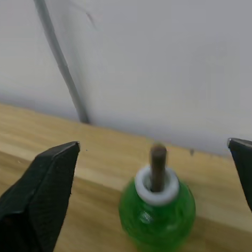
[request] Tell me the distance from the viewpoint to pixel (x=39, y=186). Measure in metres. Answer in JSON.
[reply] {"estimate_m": 0.064}
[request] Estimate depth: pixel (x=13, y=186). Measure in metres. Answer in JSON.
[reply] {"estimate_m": 0.065}
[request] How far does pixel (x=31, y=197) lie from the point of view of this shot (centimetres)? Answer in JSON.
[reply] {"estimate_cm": 6.0}
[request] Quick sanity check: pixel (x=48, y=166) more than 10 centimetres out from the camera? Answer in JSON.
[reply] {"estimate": false}
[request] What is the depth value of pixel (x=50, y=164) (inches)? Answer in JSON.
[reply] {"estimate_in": 2.9}
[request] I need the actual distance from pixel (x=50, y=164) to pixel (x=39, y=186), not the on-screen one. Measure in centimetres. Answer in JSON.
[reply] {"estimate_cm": 1.0}
